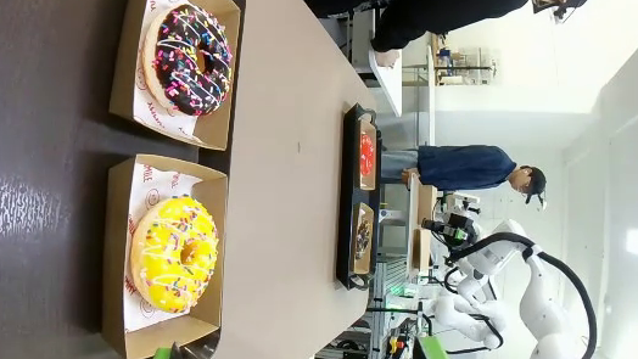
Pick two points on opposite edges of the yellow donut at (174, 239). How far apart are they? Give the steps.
Actual span: about 8.9 cm
Opposite edges: (174, 198), (174, 312)
Span in the image = 312 - 198 = 114 px
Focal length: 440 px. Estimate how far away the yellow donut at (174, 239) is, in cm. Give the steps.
Depth = focal length * actual span / span in the image = 440 * 8.9 / 114 = 34.4 cm
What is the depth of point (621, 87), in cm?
319.2
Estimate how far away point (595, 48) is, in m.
3.610
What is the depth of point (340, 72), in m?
0.860
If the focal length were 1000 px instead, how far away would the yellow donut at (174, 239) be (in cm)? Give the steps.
Depth = focal length * actual span / span in the image = 1000 * 8.9 / 114 = 78.1 cm
